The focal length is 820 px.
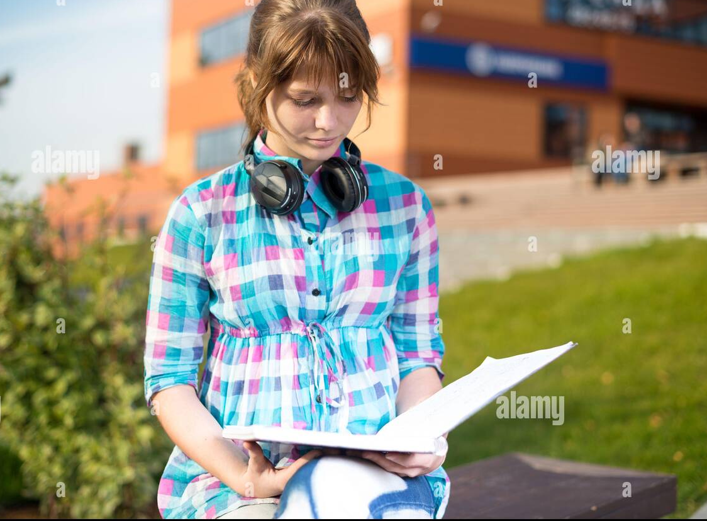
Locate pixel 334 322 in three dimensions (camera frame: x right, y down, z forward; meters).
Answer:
(-0.05, 0.15, 2.03)

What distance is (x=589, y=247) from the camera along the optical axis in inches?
536

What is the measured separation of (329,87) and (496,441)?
4.81 meters

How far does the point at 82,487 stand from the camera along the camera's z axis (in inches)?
163

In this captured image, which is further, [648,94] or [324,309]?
[648,94]

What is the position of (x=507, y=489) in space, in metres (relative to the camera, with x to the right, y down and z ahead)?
(0.57, 0.85, 3.07)

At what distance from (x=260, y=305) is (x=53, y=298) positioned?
8.41 ft

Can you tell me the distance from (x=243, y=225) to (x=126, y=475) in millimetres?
2418

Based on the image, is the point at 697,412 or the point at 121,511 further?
the point at 697,412

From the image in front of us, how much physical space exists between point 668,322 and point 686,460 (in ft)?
10.9

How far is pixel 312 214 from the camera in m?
2.07

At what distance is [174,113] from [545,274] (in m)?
24.1

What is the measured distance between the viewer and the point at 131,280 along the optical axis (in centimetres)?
456

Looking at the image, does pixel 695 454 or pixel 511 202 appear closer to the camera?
pixel 695 454

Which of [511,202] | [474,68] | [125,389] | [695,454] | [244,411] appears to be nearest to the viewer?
[244,411]

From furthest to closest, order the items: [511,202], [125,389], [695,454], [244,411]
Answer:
1. [511,202]
2. [695,454]
3. [125,389]
4. [244,411]

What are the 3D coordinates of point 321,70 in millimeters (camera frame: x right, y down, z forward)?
(-72, -430, 1871)

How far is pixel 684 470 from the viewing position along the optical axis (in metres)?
4.91

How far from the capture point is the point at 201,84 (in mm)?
31427

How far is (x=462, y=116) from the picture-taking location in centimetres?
2472

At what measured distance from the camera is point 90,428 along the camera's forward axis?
413cm

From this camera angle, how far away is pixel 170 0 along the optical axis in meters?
33.1

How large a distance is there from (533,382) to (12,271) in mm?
4879
